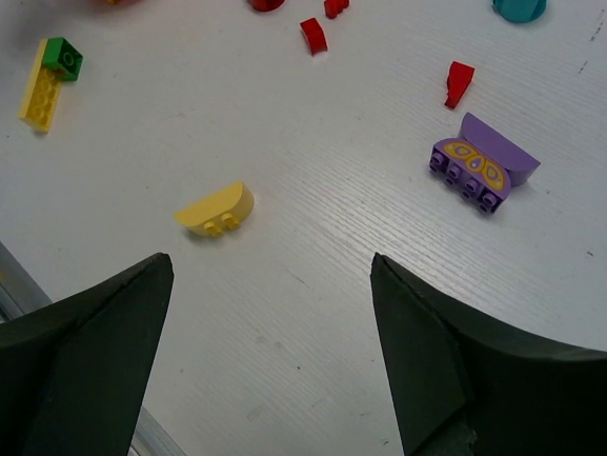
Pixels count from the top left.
Q1. Find: distance between gripper tips and the green brick located at (62, 58). Measure in cm. A rough figure will do. Reply in plain English.
A1. 41 centimeters away.

Q2. find the forward offset of the curved yellow brick located at (221, 211) from the fingertips along the tool axis
Measure in cm. A rough figure will do. Reply in plain English.
A2. Estimated 13 centimeters.

Q3. What lateral offset separates the curved yellow brick located at (221, 211) from the gripper's fingertips? Measure in cm. A rough figure will do. Reply in plain English.
A3. For the curved yellow brick located at (221, 211): 5 centimeters to the left.

